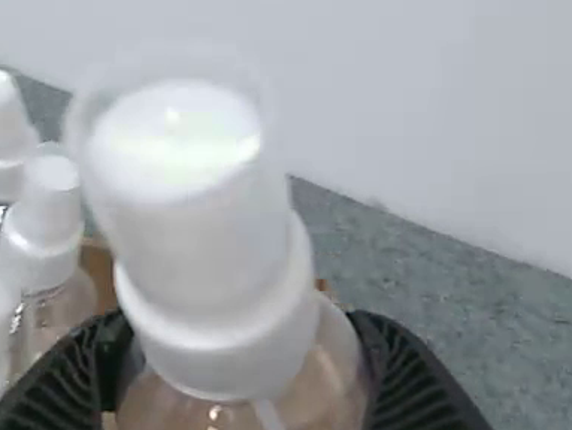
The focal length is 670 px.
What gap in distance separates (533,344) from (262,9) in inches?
9.39

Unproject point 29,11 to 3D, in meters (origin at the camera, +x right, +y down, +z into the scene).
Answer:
(-0.165, -0.131, 0.426)

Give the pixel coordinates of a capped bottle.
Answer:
(206, 259)

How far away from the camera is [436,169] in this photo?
42.1 centimetres

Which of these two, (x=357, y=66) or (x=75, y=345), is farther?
(x=357, y=66)

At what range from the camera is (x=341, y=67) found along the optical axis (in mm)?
399

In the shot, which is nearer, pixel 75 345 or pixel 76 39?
pixel 75 345

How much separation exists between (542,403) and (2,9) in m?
0.393

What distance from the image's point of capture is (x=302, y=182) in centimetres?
41.5

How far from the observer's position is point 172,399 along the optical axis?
0.106 m

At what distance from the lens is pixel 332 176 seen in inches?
17.49

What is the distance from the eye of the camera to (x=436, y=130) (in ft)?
1.331

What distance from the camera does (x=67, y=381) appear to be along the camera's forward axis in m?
0.100

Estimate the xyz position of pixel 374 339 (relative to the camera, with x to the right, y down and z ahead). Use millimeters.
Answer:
(15, 21, 113)

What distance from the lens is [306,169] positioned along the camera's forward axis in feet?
1.462

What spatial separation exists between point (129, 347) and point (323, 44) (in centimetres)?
31.0
